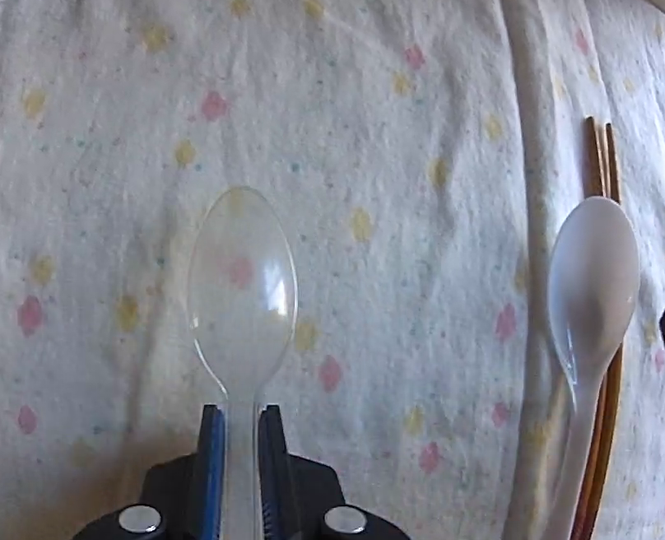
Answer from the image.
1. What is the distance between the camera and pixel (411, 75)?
15.6 centimetres
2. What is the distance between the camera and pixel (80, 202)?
12.7 centimetres
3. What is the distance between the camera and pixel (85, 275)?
12.6 centimetres
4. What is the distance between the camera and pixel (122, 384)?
12.6 centimetres
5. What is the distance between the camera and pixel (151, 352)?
12.9 centimetres
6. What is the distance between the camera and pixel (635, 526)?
17.3 centimetres
